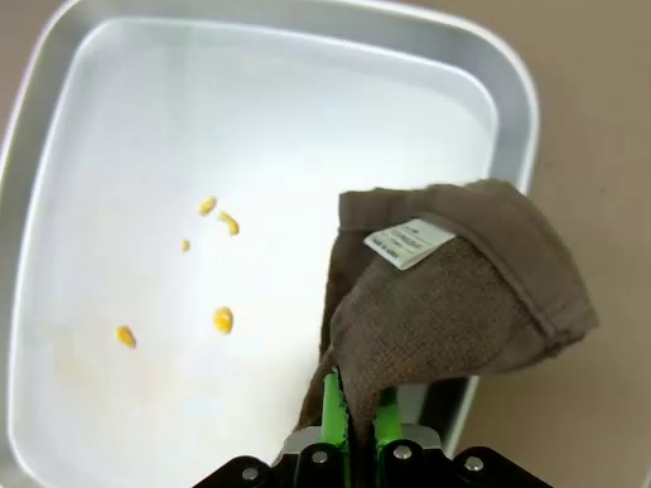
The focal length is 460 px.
Q: Less than 14 cm from the camera: is that where pixel (x=53, y=401) is? (Y/N)
A: N
Q: I'd like the distance from the camera to pixel (x=90, y=312). (in cm)
A: 25.2 cm
Q: If I drew a straight line from pixel (x=526, y=57) to pixel (x=524, y=34), how long would it be in cm?
A: 1.4 cm
Q: Next: pixel (x=580, y=366) or pixel (x=381, y=468), which is closer to the camera?
A: pixel (x=381, y=468)
Q: Find the depth of pixel (x=524, y=34). (in cm)
A: 21.9 cm
